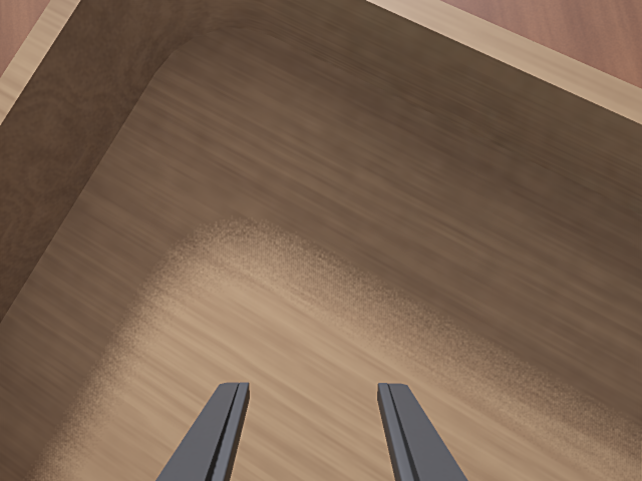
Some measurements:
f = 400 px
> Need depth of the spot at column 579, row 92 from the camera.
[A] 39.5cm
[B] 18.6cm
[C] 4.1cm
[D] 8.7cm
[D] 8.7cm
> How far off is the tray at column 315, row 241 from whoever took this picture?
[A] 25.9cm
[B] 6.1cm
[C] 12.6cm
[C] 12.6cm
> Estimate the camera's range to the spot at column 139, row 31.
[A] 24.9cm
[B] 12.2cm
[B] 12.2cm
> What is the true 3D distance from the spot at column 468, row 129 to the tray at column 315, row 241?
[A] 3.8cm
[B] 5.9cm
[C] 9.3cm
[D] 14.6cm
[B] 5.9cm
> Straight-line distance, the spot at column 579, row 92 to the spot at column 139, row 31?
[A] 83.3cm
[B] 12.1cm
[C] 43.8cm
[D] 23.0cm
[B] 12.1cm
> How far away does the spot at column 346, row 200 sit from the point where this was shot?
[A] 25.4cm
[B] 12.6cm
[B] 12.6cm
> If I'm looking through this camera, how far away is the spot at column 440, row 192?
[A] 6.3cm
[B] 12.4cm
[B] 12.4cm
